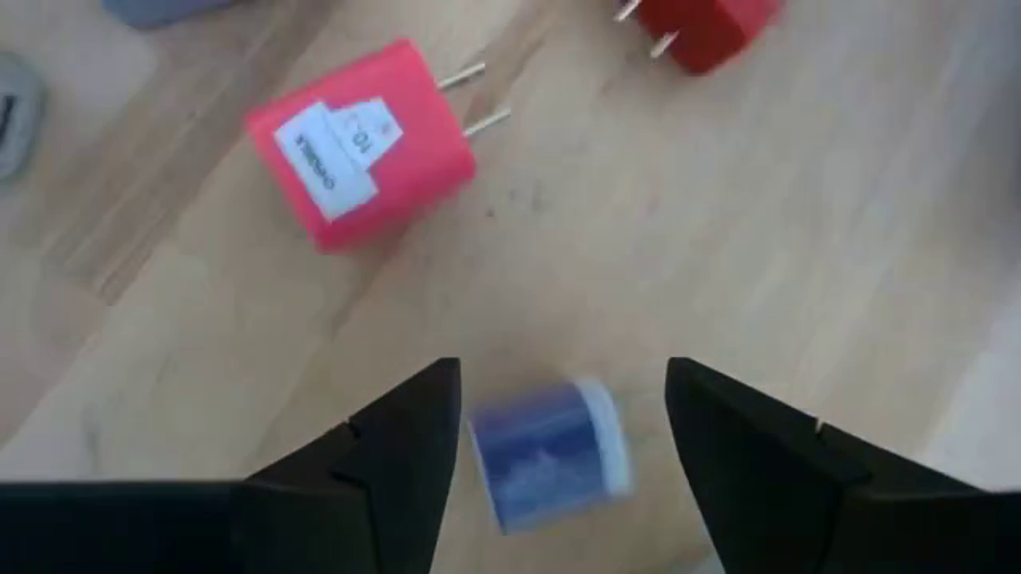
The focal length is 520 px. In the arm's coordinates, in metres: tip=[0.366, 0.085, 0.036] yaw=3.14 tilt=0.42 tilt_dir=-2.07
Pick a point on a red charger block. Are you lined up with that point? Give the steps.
Red charger block: at (359, 141)
Going straight down, the gripper lands at: (527, 358)
Offset right in the image ~ -0.040 m
Offset up in the image ~ 0.045 m
Image right, in the arm's axes = (cos(yaw), sin(yaw)) = (cos(3.14), sin(3.14)) = (-1.000, 0.002)
Image up, in the arm's axes = (-sin(yaw), cos(yaw)) = (-0.002, -1.000)
Move = offset right * image right + offset up * image up = -0.040 * (-1.000, 0.002) + 0.045 * (-0.002, -1.000) = (0.040, -0.045) m
Goal = tip + move = (0.366, 0.085) + (0.040, -0.045) = (0.406, 0.040) m
Distance to move = sqrt(0.040**2 + (-0.045)**2) = 0.060 m
Lined up (within 0.02 m)? 0.060 >= 0.02, so no
